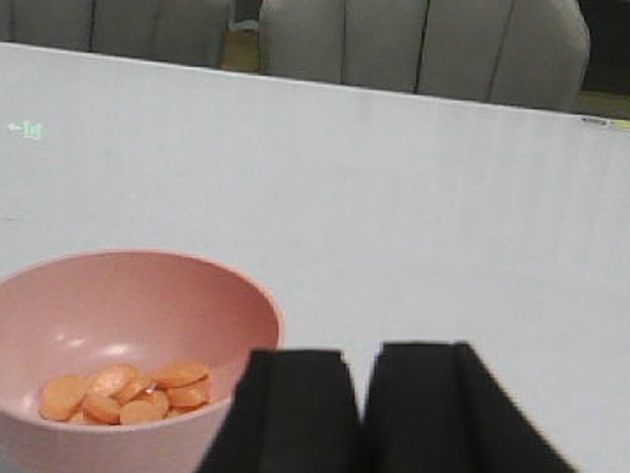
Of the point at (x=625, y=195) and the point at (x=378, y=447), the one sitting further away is the point at (x=625, y=195).
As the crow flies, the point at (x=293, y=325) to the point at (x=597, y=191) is 0.34 m.
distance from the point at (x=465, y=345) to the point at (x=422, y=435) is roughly 0.02 m
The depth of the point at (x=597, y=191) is 0.72 m.
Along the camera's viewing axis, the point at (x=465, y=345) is 0.12 m out.
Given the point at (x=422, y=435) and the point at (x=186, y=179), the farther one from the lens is the point at (x=186, y=179).
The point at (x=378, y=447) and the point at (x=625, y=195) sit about 0.67 m from each other.
